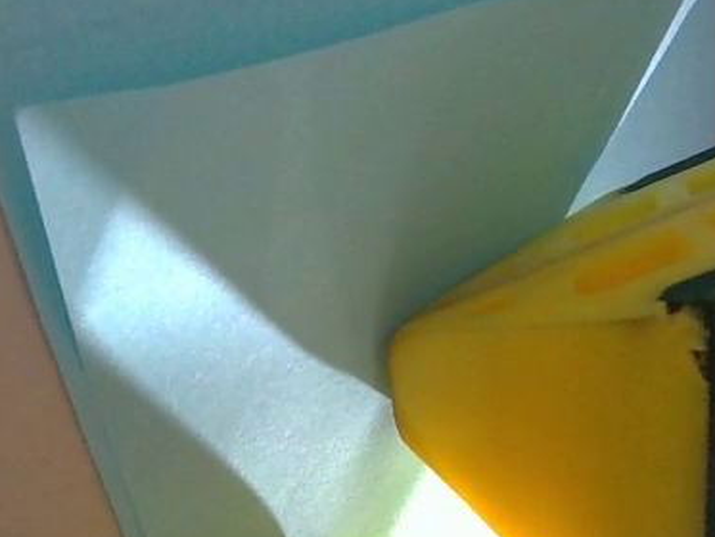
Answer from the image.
Find the distance between the spot at pixel (635,25) and the spot at pixel (41,357).
a. 8.3 cm b. 23.3 cm c. 13.9 cm d. 5.0 cm
Answer: a. 8.3 cm
Camera distance of the spot at pixel (606,392)?
a. 6.3 cm b. 3.1 cm
Answer: a. 6.3 cm
How far are the spot at pixel (85,121) and the spot at pixel (658,137) from each other?
a. 15.1 cm b. 8.0 cm
Answer: b. 8.0 cm
Roughly how far is the spot at pixel (449,388) from the spot at pixel (363,186) in the actual scene?
Answer: 2.4 cm
Tell me the distance from the viewpoint to the spot at pixel (449,388).
a. 8.1 cm b. 2.2 cm c. 4.3 cm d. 15.5 cm
Answer: a. 8.1 cm
Say which is nearer to the lens: the spot at pixel (658,137) or the spot at pixel (85,121).
a. the spot at pixel (658,137) b. the spot at pixel (85,121)
Answer: b. the spot at pixel (85,121)
What distance is the spot at pixel (363,186) from the camera at?
a. 4.5 cm b. 2.5 cm c. 8.3 cm
Answer: c. 8.3 cm
